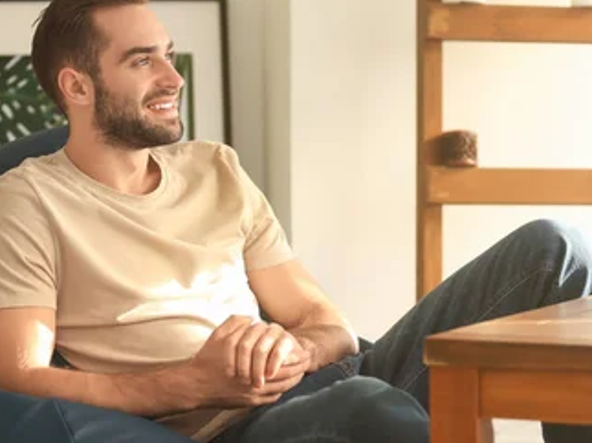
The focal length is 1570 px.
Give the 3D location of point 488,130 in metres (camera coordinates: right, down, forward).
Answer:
(0.50, -0.24, 4.07)

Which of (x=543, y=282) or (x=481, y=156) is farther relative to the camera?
(x=481, y=156)

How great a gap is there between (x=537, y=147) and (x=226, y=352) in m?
2.16

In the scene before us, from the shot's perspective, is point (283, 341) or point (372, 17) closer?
point (283, 341)

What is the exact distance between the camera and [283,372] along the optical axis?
2184mm

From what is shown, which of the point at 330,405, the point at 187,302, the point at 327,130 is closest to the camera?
the point at 330,405

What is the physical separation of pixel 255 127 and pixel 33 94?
599mm

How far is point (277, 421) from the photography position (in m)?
2.07

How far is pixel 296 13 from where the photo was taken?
3.93 m

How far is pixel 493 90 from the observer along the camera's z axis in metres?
4.07

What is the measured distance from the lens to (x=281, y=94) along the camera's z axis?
4.05 m

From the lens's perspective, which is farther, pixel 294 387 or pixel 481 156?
pixel 481 156

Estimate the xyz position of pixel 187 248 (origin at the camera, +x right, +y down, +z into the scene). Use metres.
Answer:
(-0.16, 0.04, 2.38)

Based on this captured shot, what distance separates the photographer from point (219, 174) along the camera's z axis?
2.56 m

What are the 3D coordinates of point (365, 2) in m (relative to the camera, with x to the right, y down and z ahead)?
(0.18, -0.56, 3.96)

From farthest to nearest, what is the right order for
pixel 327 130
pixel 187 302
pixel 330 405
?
pixel 327 130 → pixel 187 302 → pixel 330 405

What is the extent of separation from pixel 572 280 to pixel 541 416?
2.44 ft

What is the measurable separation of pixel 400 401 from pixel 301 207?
6.81 feet

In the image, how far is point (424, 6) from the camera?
12.1ft

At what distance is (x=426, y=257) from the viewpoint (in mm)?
3653

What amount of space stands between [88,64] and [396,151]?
1.66 meters

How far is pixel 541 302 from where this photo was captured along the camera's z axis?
2313 mm

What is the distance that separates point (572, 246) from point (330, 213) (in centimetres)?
170
